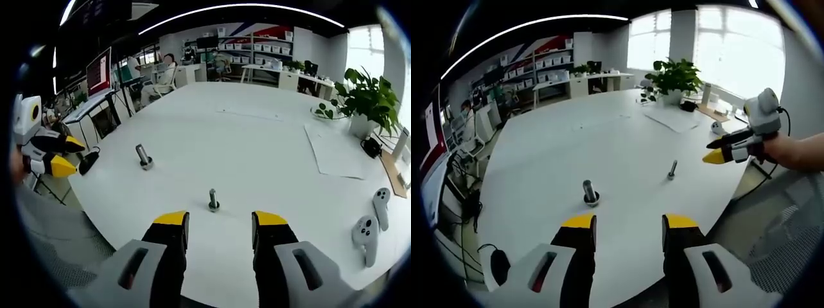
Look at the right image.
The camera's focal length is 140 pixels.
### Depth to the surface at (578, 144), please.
47.2 cm.

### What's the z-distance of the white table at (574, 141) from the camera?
48.5 cm.

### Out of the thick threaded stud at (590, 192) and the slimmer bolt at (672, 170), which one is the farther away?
The slimmer bolt.

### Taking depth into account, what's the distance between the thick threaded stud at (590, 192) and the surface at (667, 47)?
365.1 cm.

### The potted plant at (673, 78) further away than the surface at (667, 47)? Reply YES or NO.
NO.

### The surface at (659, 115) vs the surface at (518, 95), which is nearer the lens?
The surface at (659, 115).

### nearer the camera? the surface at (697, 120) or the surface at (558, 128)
The surface at (558, 128).

